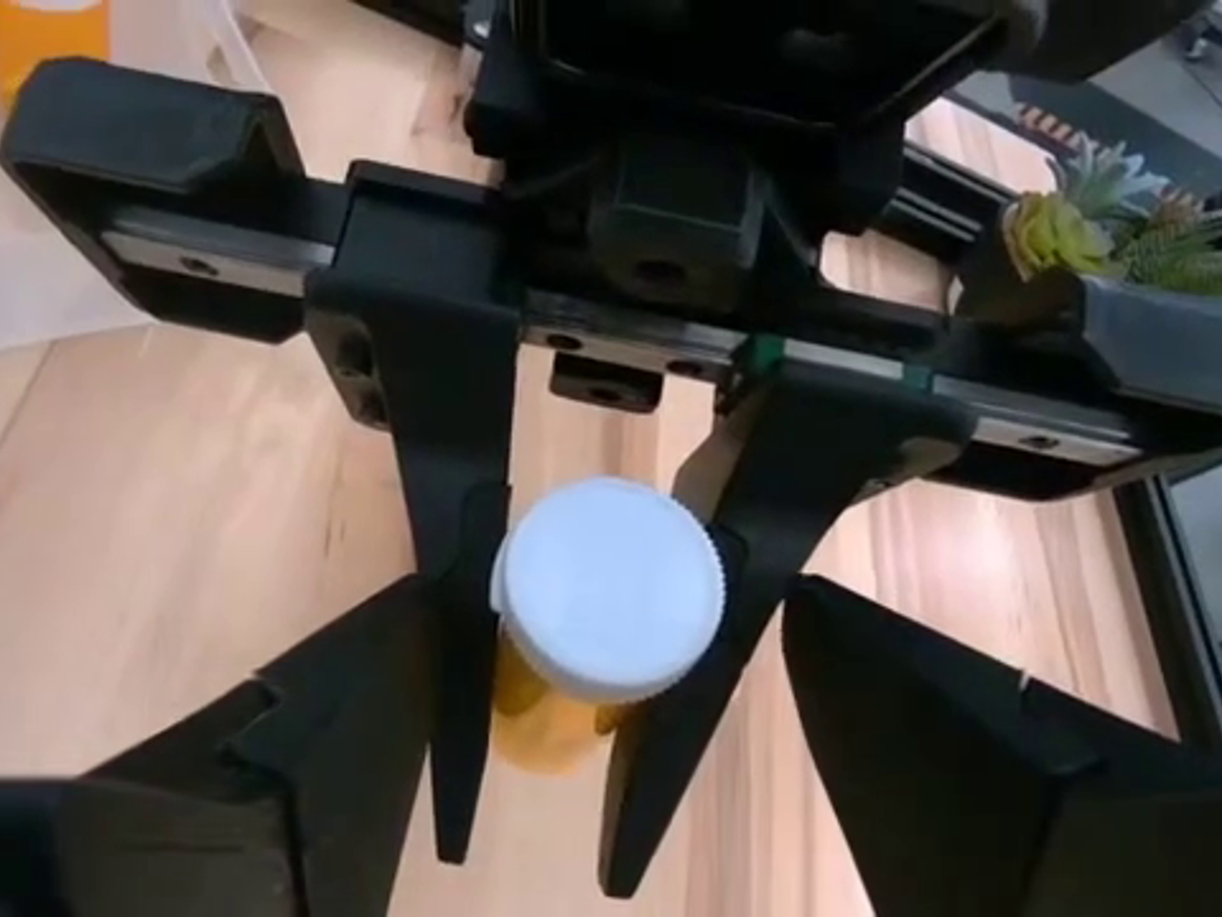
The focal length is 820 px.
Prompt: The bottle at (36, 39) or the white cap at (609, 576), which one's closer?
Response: Of the white cap at (609, 576) and the bottle at (36, 39), the lower depth value goes to the white cap.

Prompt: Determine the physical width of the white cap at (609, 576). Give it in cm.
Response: The real width of the white cap at (609, 576) is roughly 2.4 cm.

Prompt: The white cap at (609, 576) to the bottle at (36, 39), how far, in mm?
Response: The direct distance between the white cap at (609, 576) and the bottle at (36, 39) works out to 285 mm.

